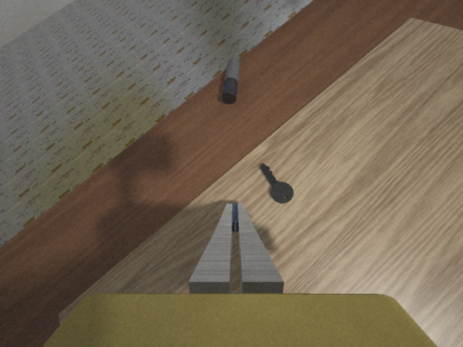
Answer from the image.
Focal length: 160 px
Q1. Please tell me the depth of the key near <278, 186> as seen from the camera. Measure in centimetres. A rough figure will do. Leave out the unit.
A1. 15

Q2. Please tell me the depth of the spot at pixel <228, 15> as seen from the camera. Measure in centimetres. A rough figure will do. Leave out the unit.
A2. 149

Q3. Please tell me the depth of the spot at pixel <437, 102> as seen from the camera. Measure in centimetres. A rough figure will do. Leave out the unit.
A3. 15

